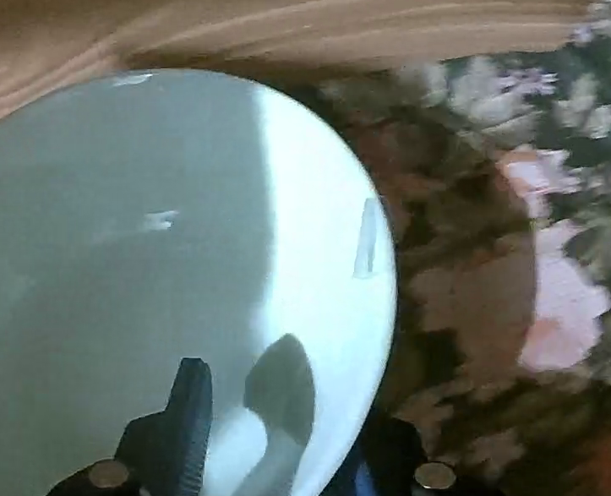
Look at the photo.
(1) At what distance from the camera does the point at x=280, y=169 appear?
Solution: Roughly 13.4 centimeters.
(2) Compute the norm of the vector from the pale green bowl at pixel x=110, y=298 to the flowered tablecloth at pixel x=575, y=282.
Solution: Roughly 14.0 centimeters.
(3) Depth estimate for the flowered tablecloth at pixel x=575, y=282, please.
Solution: Roughly 12.5 centimeters.
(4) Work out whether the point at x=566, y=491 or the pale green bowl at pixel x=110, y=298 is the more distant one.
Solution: The pale green bowl at pixel x=110, y=298.
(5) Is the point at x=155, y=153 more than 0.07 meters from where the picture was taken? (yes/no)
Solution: Yes.
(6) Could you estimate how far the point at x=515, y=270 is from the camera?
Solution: Roughly 13.1 centimeters.
